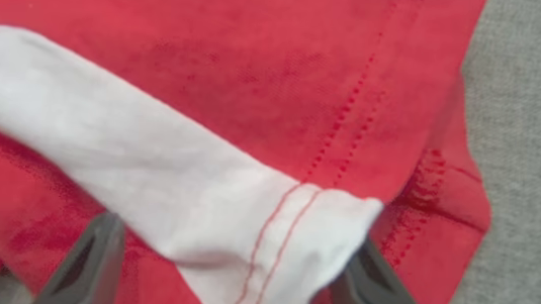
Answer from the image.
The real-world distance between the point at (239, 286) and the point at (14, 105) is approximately 6.3 cm.
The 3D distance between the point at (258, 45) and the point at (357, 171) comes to 3.5 cm.
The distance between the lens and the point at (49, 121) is 10.5 cm.
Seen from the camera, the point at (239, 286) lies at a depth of 9.7 cm.
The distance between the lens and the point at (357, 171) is 11.0 cm.
